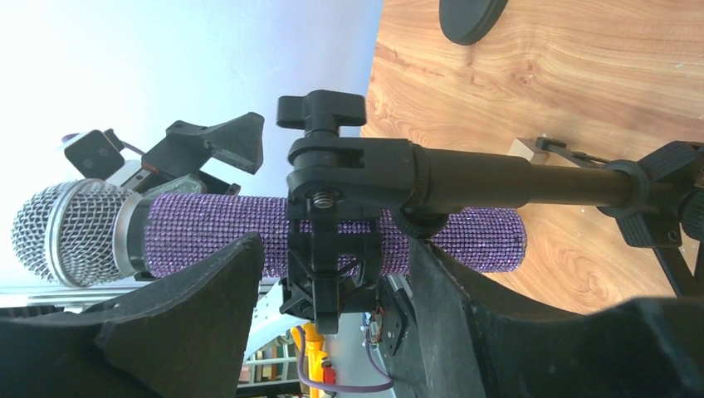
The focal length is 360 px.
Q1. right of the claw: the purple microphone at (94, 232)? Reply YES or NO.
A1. NO

